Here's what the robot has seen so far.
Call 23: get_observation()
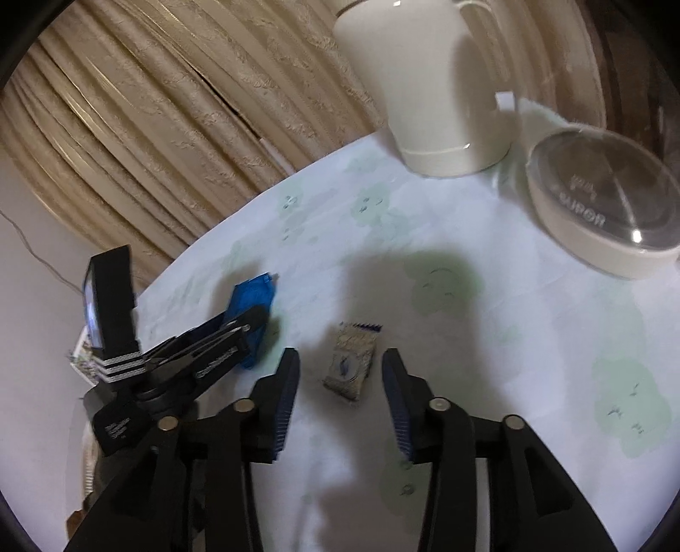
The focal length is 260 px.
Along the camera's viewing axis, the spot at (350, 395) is 151 mm out.
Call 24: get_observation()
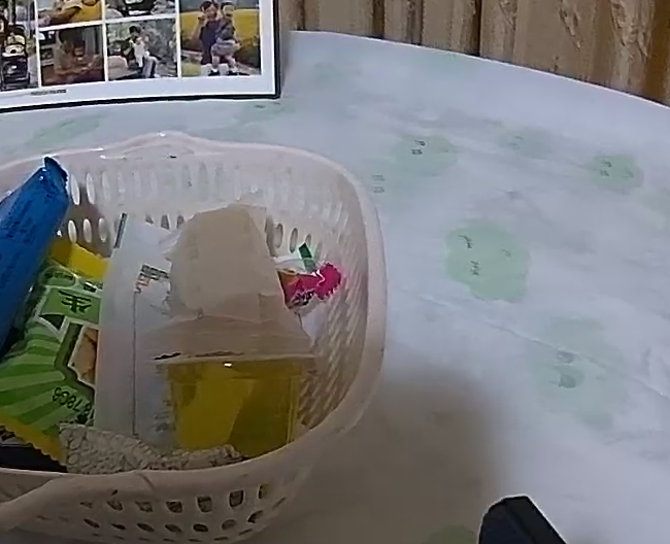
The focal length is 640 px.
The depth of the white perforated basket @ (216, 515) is 136 mm.
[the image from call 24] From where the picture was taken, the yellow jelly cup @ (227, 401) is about 151 mm away.
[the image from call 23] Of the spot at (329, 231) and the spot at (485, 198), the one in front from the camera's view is the spot at (485, 198).
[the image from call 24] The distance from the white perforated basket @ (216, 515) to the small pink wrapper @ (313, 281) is 96 mm.
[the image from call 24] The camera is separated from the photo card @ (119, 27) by 482 mm.
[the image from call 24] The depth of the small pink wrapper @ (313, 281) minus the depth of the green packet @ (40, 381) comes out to 49 mm.
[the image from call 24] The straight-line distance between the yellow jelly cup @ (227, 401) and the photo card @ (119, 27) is 435 mm.
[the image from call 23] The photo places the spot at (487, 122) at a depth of 166 mm.
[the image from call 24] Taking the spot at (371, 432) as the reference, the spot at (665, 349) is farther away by 41 mm.
